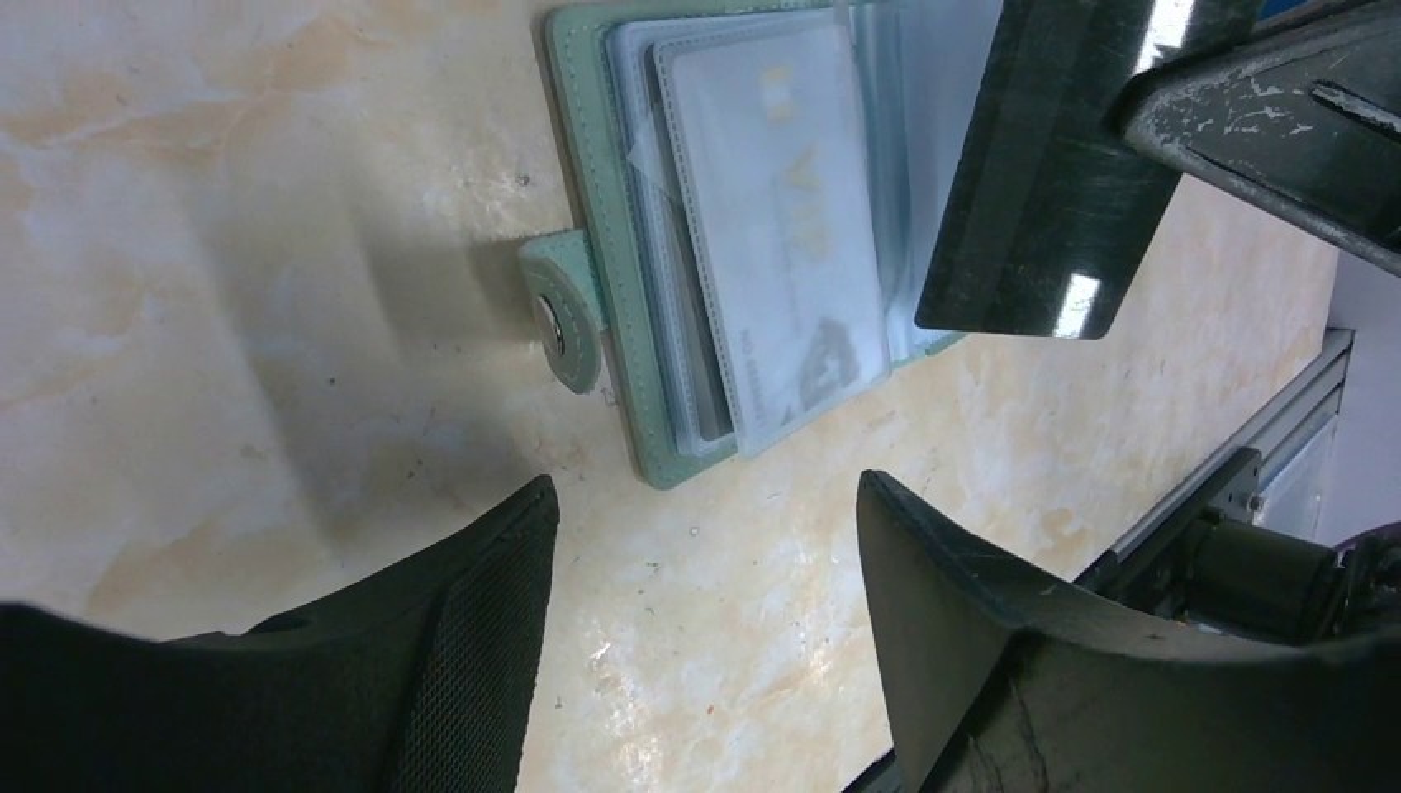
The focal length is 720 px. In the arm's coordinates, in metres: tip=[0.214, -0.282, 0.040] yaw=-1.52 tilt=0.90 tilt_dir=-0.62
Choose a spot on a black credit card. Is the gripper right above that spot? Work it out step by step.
Black credit card: at (1033, 182)
Going straight down, the gripper lands at: (651, 462)
Error right in the picture ~ 0.081 m
Error up in the picture ~ 0.065 m
Picture right, in the arm's axes = (cos(yaw), sin(yaw)) = (cos(-1.52), sin(-1.52)) = (0.051, -0.999)
Picture up, in the arm's axes = (-sin(yaw), cos(yaw)) = (0.999, 0.051)
Move = error right * picture right + error up * picture up = 0.081 * (0.051, -0.999) + 0.065 * (0.999, 0.051) = (0.069, -0.078) m
Goal = tip + move = (0.214, -0.282) + (0.069, -0.078) = (0.283, -0.360) m
Length of the move = sqrt(0.069**2 + (-0.078)**2) = 0.104 m
Lined up (within 0.02 m)? 0.104 >= 0.02, so no
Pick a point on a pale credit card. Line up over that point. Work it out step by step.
Pale credit card: at (777, 215)
Going straight down, the gripper lands at: (651, 462)
Error right in the picture ~ 0.027 m
Error up in the picture ~ 0.057 m
Picture right, in the arm's axes = (cos(yaw), sin(yaw)) = (cos(-1.52), sin(-1.52)) = (0.051, -0.999)
Picture up, in the arm's axes = (-sin(yaw), cos(yaw)) = (0.999, 0.051)
Move = error right * picture right + error up * picture up = 0.027 * (0.051, -0.999) + 0.057 * (0.999, 0.051) = (0.058, -0.024) m
Goal = tip + move = (0.214, -0.282) + (0.058, -0.024) = (0.272, -0.306) m
Length of the move = sqrt(0.058**2 + (-0.024)**2) = 0.063 m
Already lined up (within 0.02 m)? 0.063 >= 0.02, so no
